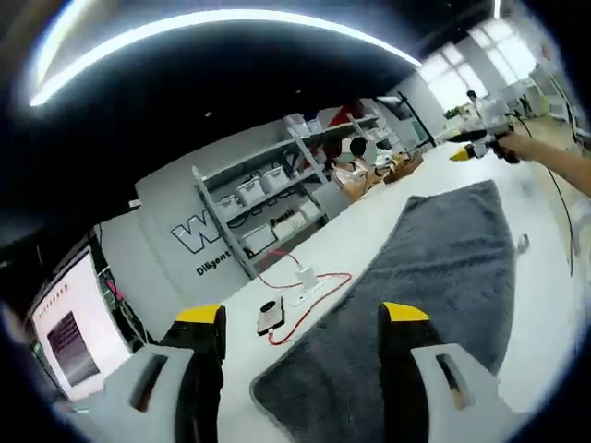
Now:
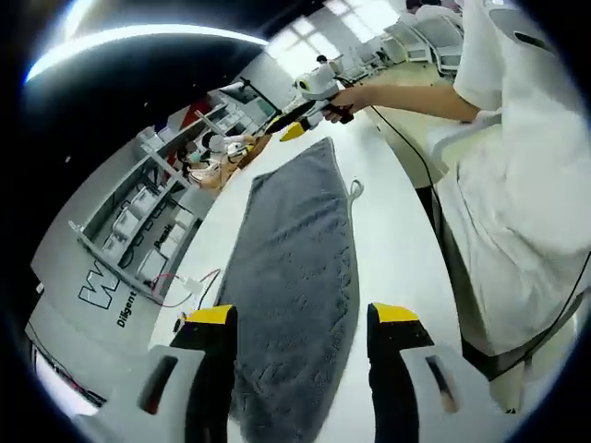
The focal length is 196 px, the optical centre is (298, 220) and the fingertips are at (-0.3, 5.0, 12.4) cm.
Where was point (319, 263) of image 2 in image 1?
[478, 309]
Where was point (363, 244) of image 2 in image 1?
[522, 302]
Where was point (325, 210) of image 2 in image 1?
[492, 256]
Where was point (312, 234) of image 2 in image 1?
[474, 277]
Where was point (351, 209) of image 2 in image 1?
[516, 263]
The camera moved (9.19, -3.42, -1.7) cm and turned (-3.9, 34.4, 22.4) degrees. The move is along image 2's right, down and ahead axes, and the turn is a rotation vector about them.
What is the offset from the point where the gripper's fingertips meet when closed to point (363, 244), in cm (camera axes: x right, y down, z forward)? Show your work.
In image 1: (522, 302)
Lens distortion: too large to triangulate
Depth ≈ 24.1 cm
Right of the camera ≈ 8.3 cm
Down from the camera ≈ 3.0 cm
Offset = (right, down, depth) − fingertips = (8.3, 3.0, 24.1) − (-0.3, 5.0, 12.4) = (8.6, -2.0, 11.7) cm
Between the fingers? no
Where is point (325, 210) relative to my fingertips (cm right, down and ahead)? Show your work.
In image 1: (492, 256)
Lens distortion: too large to triangulate
Depth ≈ 33.4 cm
Right of the camera = (x − centre x) × depth / focal length = (325 − 298) × 33.4 / 196 = 4.6 cm
Down from the camera = (y − centre y) × depth / focal length = (210 − 220) × 33.4 / 196 = -1.7 cm
Offset = (right, down, depth) − fingertips = (4.6, -1.7, 33.4) − (-0.3, 5.0, 12.4) = (4.9, -6.7, 21.0) cm
Between the fingers? no
